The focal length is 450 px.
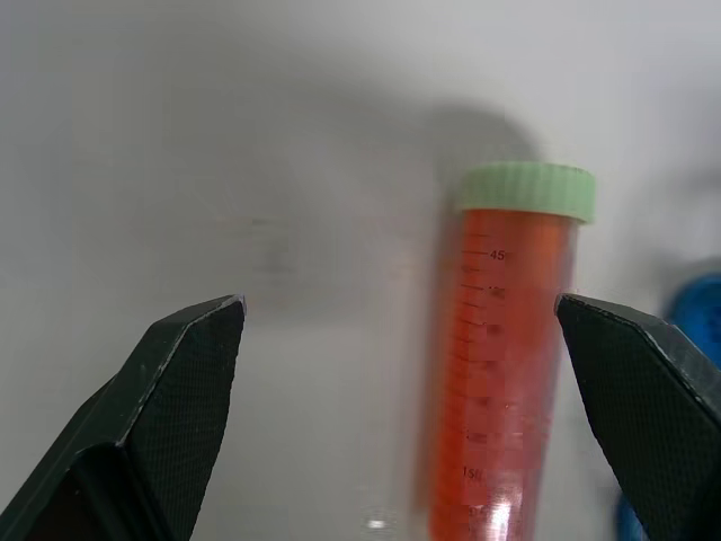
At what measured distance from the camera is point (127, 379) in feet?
0.209

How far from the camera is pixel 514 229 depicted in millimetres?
112

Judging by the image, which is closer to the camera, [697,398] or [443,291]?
[697,398]

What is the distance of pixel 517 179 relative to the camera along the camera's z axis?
0.113m

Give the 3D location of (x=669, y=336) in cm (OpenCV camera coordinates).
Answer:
(4.8, 1.0, 6.9)

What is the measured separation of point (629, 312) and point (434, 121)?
2.88 inches

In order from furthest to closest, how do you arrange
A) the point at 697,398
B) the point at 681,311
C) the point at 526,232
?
the point at 681,311 > the point at 526,232 > the point at 697,398

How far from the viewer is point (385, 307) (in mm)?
127

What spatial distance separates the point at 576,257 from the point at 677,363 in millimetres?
76

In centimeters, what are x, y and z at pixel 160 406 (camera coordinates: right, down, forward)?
(-2.9, 1.9, 6.3)

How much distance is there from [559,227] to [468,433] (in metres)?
0.058

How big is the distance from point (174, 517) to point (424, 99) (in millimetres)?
112

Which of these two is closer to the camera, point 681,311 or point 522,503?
point 522,503

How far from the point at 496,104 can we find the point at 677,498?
4.08 inches

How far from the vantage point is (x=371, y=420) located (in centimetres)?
12.8

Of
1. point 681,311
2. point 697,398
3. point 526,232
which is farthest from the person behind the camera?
point 681,311

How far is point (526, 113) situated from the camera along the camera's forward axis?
0.423 feet

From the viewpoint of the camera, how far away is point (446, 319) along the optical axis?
131 mm

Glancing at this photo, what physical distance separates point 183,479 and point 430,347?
0.080m

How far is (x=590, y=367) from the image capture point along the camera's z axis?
0.282 feet

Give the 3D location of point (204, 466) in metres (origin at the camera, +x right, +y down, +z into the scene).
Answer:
(-0.027, 0.033, 0.075)

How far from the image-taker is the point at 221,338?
0.085 m
